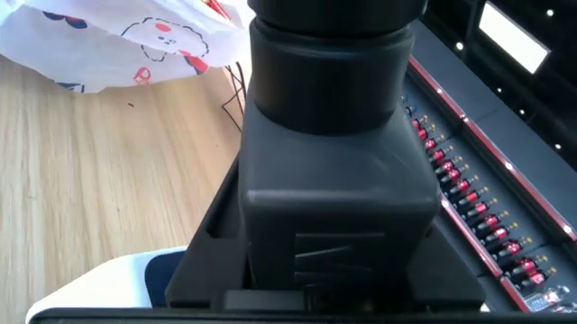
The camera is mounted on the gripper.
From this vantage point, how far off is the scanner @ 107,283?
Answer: about 12.3 cm
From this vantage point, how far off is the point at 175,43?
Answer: about 23.9 cm
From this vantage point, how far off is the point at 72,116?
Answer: about 21.9 cm
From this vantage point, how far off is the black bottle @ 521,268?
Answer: about 140.7 cm
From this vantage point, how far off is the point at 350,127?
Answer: about 6.3 cm
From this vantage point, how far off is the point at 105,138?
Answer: about 23.6 cm
